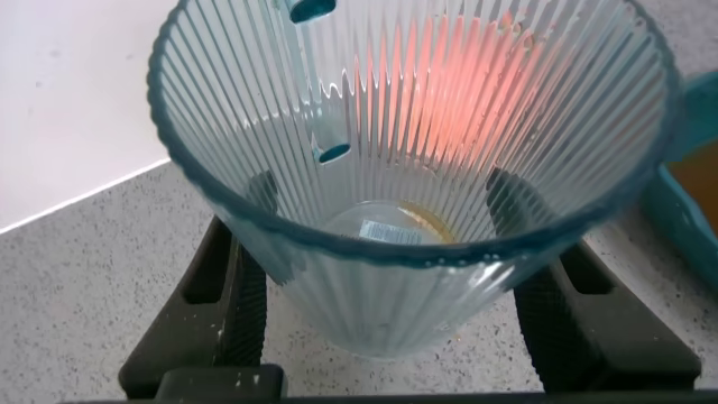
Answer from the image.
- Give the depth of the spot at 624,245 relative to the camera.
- 0.283 m.
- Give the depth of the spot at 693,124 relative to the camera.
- 0.270 m.
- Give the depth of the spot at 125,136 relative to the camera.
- 0.369 m.
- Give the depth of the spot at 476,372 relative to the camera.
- 0.263 m.
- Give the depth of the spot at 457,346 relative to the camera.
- 0.272 m.
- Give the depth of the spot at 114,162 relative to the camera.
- 0.390 m.
